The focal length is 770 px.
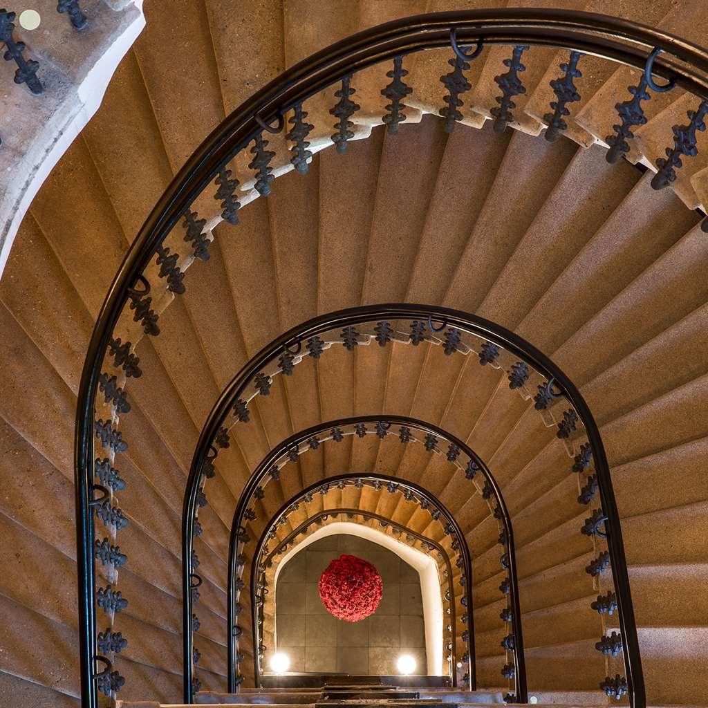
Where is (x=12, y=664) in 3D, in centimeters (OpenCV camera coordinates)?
(-125, 113, 282)

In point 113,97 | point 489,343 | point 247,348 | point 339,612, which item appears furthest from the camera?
point 339,612

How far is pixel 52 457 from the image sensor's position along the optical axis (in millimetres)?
3193

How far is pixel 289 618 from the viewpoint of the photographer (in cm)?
1223

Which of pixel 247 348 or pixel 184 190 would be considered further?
pixel 247 348

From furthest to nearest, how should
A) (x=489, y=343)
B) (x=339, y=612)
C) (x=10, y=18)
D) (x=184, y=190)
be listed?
(x=339, y=612), (x=489, y=343), (x=184, y=190), (x=10, y=18)

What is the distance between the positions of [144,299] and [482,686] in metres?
5.54

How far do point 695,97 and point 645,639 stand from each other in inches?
95.9

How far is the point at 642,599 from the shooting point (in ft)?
12.6

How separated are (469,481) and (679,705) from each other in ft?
13.7

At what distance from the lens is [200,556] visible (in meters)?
5.97

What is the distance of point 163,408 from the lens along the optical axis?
487cm

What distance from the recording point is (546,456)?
5695mm

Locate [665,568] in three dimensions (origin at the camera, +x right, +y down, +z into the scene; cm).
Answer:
(150, 104, 373)

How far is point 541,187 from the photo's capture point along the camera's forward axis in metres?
4.51

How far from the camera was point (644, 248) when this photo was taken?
4.17 meters

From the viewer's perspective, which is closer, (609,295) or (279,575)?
(609,295)

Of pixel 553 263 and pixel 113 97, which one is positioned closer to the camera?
pixel 113 97

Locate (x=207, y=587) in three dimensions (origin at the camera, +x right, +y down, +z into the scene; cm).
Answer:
(-117, 187, 617)

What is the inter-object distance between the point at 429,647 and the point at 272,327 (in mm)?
8341

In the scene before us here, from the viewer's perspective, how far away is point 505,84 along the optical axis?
9.49 ft

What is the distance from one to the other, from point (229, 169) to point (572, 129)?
1.54m

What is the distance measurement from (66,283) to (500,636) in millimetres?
5506
